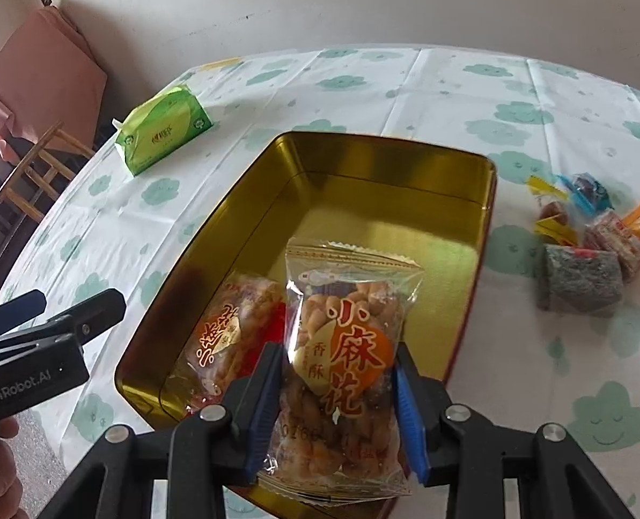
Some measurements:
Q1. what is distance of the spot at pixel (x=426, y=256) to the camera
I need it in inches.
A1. Depth: 8.6 inches.

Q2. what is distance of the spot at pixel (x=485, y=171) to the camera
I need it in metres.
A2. Maybe 0.194 metres.

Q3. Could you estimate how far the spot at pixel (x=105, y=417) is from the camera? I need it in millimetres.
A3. Looks like 207 millimetres.

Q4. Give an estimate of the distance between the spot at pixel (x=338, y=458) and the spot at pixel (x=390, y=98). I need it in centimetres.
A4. approx 36.3 centimetres

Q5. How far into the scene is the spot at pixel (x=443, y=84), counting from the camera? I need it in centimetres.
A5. 34.0 centimetres or so.

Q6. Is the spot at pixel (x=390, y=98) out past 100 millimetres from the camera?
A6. yes

